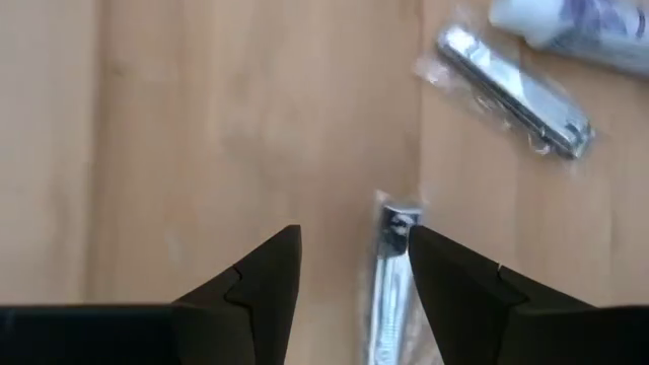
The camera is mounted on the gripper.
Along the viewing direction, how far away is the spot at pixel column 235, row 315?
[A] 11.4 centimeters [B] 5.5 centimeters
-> B
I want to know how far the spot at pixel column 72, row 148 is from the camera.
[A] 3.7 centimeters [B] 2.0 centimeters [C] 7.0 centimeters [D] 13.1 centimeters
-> D
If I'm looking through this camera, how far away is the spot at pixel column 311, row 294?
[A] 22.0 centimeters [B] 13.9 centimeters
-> B
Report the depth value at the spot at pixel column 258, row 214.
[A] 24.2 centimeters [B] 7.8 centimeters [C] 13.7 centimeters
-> C
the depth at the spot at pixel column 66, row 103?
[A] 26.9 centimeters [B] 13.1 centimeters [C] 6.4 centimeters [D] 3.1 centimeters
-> B
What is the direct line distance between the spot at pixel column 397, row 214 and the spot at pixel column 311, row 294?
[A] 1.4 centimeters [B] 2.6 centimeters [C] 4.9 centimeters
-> C
